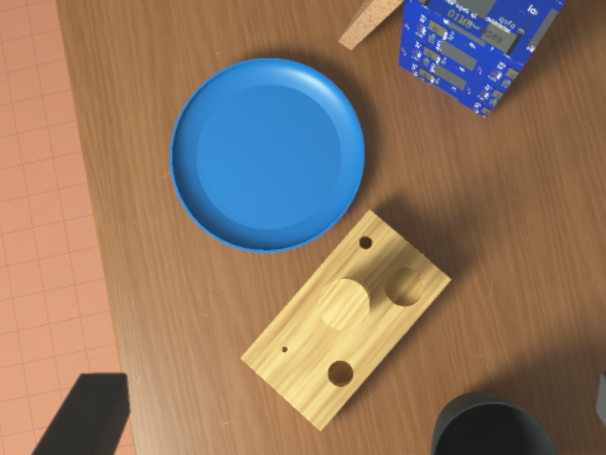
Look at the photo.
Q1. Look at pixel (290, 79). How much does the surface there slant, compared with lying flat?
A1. 20 deg

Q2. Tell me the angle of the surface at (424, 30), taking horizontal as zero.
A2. 90 deg

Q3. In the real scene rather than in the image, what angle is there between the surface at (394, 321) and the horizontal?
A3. 0 deg

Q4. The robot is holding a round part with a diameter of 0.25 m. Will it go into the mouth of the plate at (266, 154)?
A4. no

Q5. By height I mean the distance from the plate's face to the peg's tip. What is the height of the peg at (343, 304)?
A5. 0.07 m

